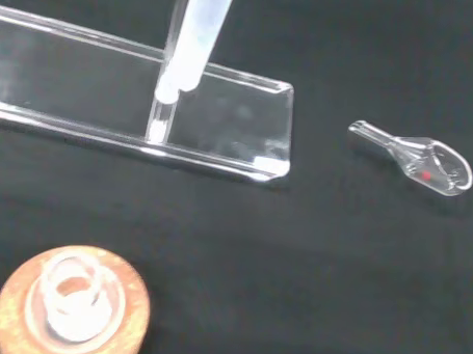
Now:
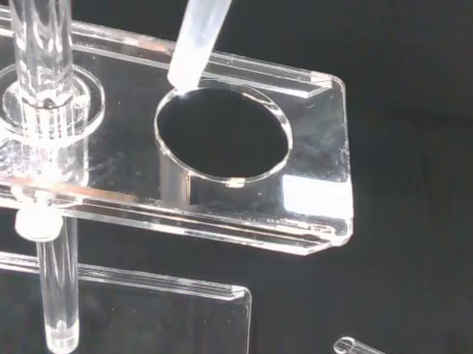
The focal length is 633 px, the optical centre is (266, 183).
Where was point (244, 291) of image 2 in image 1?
[288, 86]
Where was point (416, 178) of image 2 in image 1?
[413, 34]
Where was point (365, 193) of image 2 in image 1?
[374, 40]
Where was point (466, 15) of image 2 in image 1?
out of view
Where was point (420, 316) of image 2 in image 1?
[410, 120]
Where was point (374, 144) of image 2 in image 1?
[383, 9]
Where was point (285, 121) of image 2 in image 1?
out of view
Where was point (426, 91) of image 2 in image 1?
out of view
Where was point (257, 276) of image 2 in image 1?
[295, 81]
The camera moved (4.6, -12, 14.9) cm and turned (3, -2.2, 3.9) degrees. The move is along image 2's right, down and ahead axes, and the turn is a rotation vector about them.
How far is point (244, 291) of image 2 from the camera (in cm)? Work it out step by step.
In image 1: (288, 86)
Lens distortion: small
With the camera's turn undone = (288, 86) rotated by (-3, 2.2, -3.9) degrees = (307, 117)
Shift in y = 117 − 291 = -174 px
Pixels from centre = 117 − 183 = -66 px
Depth = (focal length × move down − pixels from centre × move ahead) / shift = (633 × (-12) − (-66) × 14.9) / (-174) = (-7596 − (-983.4)) / (-174) = -6612.6 / (-174) = 38.0 cm
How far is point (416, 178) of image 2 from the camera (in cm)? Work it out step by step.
In image 1: (413, 34)
Lens distortion: small
With the camera's turn undone = (413, 34) rotated by (-3, 2.2, -3.9) degrees = (428, 57)
Shift in y = 57 − 178 = -121 px
Pixels from centre = 57 − 183 = -126 px
Depth = (focal length × move down − pixels from centre × move ahead) / shift = (633 × (-12) − (-126) × 14.9) / (-121) = (-7596 − (-1877.4)) / (-121) = -5718.6 / (-121) = 47.3 cm
